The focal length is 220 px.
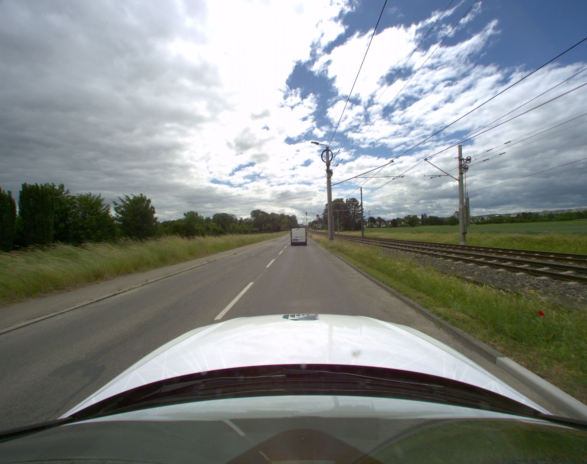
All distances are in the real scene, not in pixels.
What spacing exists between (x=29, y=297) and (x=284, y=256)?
35.3ft

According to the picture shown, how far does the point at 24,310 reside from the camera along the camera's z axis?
497 cm

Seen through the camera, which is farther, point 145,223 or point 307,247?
point 307,247

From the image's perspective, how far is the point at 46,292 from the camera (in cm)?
612

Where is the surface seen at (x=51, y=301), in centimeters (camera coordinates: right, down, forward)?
(-623, 176, 556)

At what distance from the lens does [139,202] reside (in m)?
17.8

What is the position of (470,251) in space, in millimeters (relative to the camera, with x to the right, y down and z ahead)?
(10550, 1237, 13444)

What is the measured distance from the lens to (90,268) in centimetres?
780

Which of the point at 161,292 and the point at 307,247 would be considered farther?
the point at 307,247

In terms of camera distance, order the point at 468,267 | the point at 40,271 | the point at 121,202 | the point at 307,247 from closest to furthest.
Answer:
the point at 40,271 < the point at 468,267 < the point at 121,202 < the point at 307,247

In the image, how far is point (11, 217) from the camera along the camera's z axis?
11.1 meters

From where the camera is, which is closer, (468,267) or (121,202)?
(468,267)

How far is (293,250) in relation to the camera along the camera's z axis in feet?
63.2

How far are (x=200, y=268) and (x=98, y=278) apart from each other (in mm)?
3693

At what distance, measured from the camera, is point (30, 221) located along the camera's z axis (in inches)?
465

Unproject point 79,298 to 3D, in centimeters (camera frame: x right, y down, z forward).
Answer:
(-574, 176, 577)

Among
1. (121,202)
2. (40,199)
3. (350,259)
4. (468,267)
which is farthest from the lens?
(121,202)

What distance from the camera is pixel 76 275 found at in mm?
7213

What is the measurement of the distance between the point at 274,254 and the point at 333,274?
28.6 feet

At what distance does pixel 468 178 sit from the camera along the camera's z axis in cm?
1836

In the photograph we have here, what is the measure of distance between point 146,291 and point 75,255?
592 centimetres

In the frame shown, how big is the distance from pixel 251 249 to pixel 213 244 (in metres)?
3.73

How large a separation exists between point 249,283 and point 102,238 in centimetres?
1493
